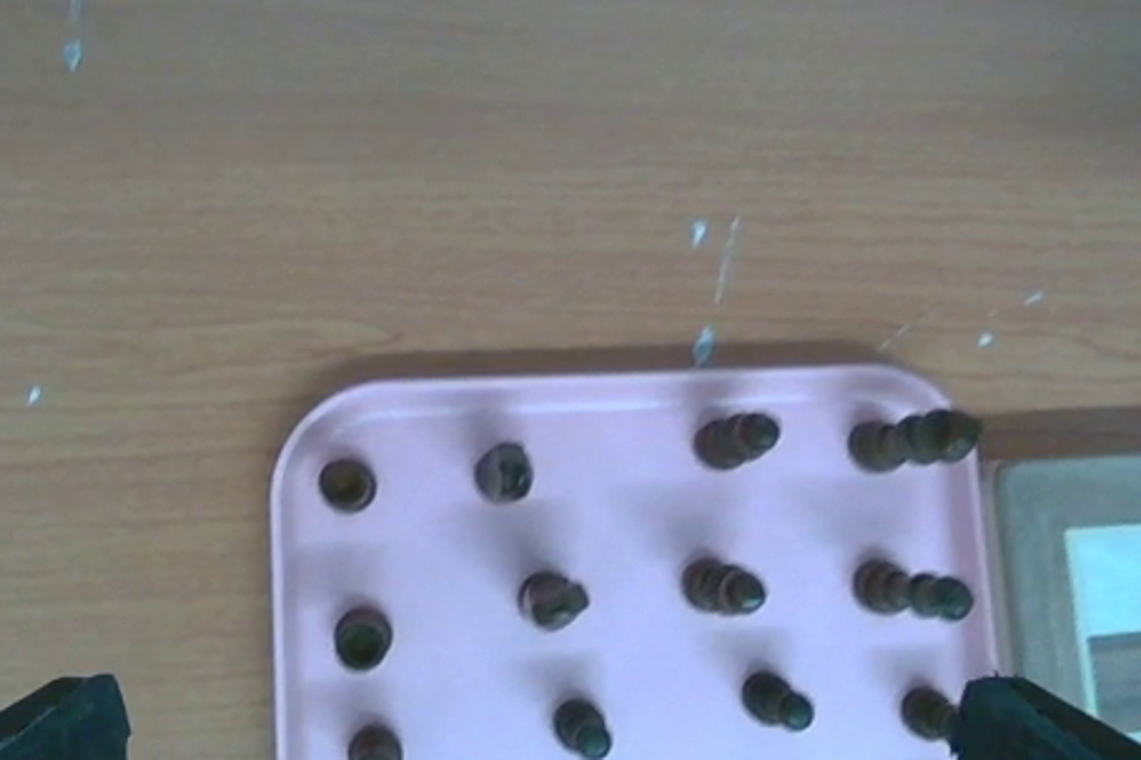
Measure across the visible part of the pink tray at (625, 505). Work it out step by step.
Actual size ≈ 21.9 cm
Opposite edges: (277, 673), (984, 673)
Apparent size = 984 − 277 = 707 px
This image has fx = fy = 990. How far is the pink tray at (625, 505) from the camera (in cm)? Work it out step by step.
Distance = focal length × actual size ÷ apparent size = 990 × 21.9 ÷ 707 = 30.7 cm
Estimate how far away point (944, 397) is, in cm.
33.1
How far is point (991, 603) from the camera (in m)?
0.308
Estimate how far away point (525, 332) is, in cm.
31.4
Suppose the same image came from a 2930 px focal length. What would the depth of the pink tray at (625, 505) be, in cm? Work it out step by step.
Distance = focal length × actual size ÷ apparent size = 2930 × 21.9 ÷ 707 = 90.8 cm
